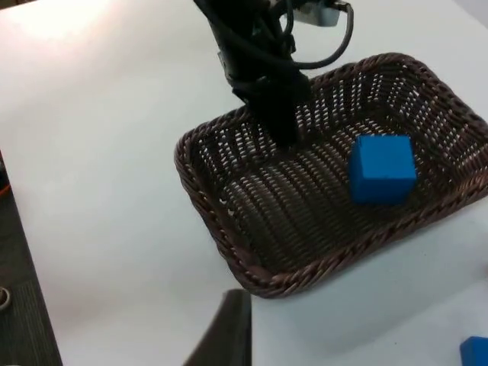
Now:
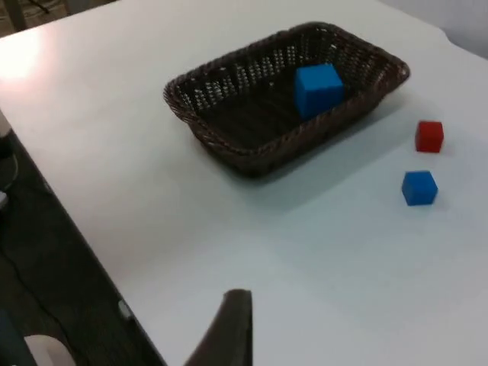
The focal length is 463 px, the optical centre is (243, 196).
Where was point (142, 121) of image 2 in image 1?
[151, 161]
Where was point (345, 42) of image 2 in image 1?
[432, 93]
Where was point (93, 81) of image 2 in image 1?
[100, 85]
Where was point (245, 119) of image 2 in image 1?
[278, 184]
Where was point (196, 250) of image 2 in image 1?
out of view
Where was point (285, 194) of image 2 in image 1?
[311, 320]
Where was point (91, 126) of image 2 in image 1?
[87, 160]
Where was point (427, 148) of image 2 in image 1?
out of view
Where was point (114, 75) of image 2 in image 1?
[128, 78]
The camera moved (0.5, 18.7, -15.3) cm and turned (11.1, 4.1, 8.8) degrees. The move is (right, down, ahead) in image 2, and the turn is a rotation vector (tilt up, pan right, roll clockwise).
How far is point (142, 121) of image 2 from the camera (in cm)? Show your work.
In image 1: (151, 161)
Lens distortion: small
With the camera's turn undone = (151, 161) rotated by (-11.1, -4.1, -8.8) degrees = (118, 268)
Parallax in y = 268 - 121 = 147 px
Pixels from centre = 268 - 196 = 72 px
Depth = (focal length * move down - pixels from centre * move ahead) / parallax = (463 * 18.7 - 72 * (-15.3)) / 147 = (8658.1 - (-1101.6)) / 147 = 9759.7 / 147 = 66.4 cm
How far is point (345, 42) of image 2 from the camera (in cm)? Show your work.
In image 1: (432, 93)
Lens distortion: small
With the camera's turn undone = (432, 93) rotated by (-11.1, -4.1, -8.8) degrees = (380, 162)
Parallax in y = 162 - 42 = 120 px
Pixels from centre = 162 - 196 = -34 px
Depth = (focal length * move down - pixels from centre * move ahead) / parallax = (463 * 18.7 - (-34) * (-15.3)) / 120 = (8658.1 - 520.2) / 120 = 8137.9 / 120 = 67.8 cm
